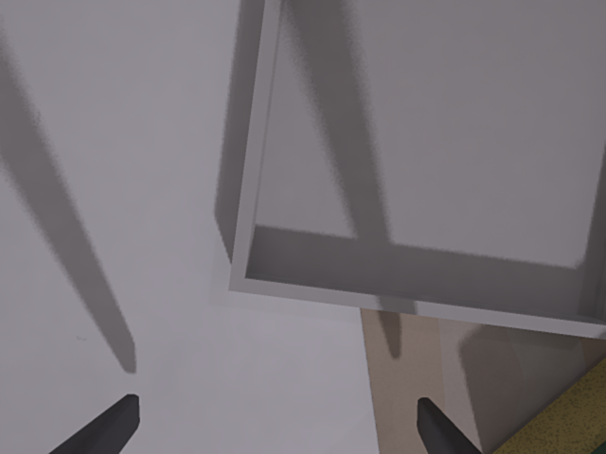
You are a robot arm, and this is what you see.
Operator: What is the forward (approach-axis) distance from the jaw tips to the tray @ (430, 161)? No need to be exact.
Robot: Depth-wise, along the approach, the tray @ (430, 161) lies in front of the fingers by 1 centimeter.
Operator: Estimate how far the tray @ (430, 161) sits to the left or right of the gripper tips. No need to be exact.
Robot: The arm's lateral step to align the jaws with the tray @ (430, 161) is 5 centimeters to the right.
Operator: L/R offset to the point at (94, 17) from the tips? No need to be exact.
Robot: The left/right displacement of the point at (94, 17) relative to the tool tip is 6 centimeters to the left.
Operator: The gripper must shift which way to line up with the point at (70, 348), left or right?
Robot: For alignment with the point at (70, 348), the direction of travel is left.
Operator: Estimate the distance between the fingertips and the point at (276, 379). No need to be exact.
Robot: Measured from the fingertips, the point at (276, 379) is 1 centimeter away.
